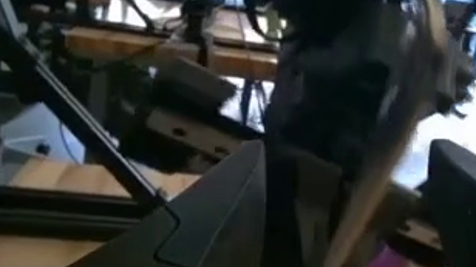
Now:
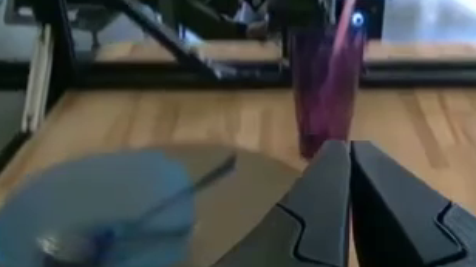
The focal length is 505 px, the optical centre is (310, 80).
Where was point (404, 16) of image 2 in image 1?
hidden
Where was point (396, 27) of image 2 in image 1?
hidden
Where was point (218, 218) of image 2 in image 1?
out of view
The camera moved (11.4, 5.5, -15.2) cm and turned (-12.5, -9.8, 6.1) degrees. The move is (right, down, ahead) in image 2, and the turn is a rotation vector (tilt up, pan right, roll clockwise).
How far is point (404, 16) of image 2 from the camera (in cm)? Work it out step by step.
Match in image 1: hidden, so can't triangulate
Depth by eye ≈ 342.7 cm
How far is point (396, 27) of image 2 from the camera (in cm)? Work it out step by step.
Match in image 1: hidden, so can't triangulate
Depth by eye ≈ 324.8 cm
